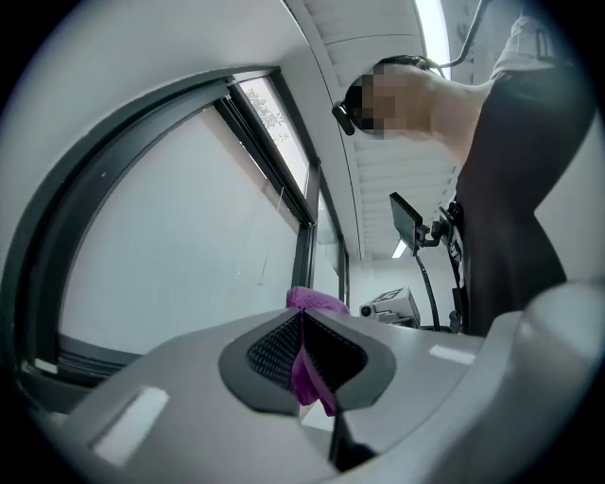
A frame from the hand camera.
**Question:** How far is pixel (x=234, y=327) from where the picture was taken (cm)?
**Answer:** 7.0 cm

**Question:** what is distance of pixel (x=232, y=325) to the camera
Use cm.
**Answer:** 7.2 cm

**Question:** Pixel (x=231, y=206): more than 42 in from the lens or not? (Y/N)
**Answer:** N

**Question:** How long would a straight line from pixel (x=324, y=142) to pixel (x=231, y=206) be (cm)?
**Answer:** 135.4 cm

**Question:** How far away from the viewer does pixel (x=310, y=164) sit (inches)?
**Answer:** 56.7 in

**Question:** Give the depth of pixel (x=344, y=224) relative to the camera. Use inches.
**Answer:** 103.3 in

